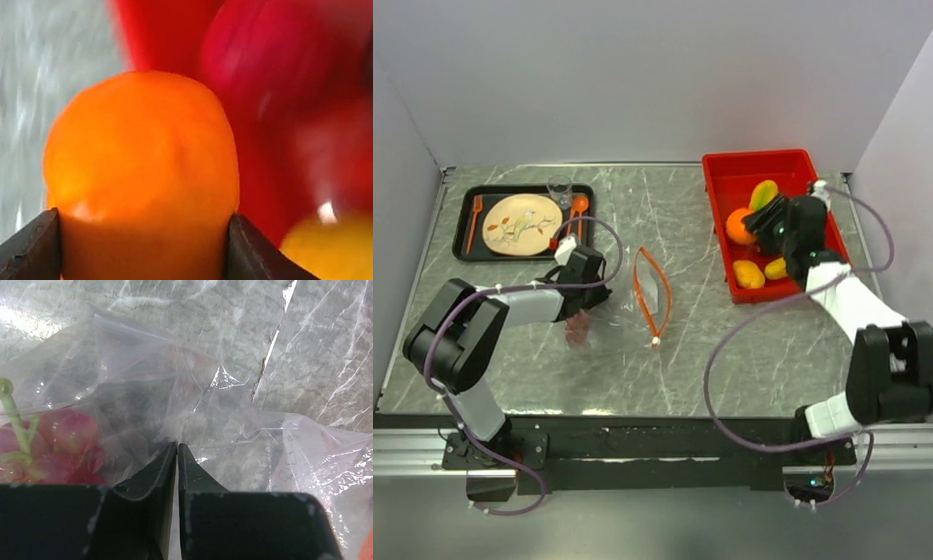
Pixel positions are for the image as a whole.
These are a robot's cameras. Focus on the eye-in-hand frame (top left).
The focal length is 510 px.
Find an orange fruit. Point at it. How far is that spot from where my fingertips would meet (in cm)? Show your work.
Where the fingertips would meet: at (143, 226), depth ≈ 14.9 cm
Orange fruit: at (141, 180), depth ≈ 13.3 cm
Ahead = object depth − fingertip depth = 13.3 − 14.9 = -1.6 cm
Right of the fingertips ≈ 0.0 cm
Down from the fingertips ≈ -1.4 cm
Distance = √(ahead² + right² + down²) = √((-1.6)² + 0.0² + (-1.4)²) = 2.1 cm
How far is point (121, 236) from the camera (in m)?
0.13
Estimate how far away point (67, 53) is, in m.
0.41
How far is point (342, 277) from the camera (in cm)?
21.3
